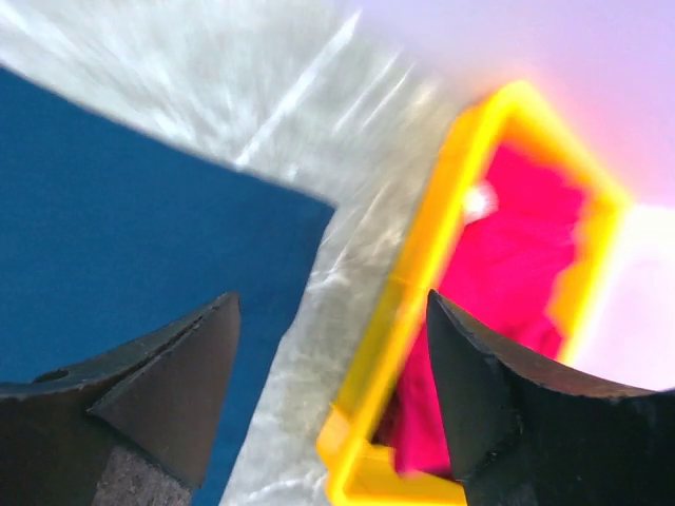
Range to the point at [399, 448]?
314 millimetres
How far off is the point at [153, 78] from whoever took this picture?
262 millimetres
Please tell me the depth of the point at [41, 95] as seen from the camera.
235 millimetres
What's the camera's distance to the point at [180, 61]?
268 millimetres
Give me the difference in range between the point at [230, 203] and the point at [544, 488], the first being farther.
235 millimetres
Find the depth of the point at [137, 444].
78 millimetres
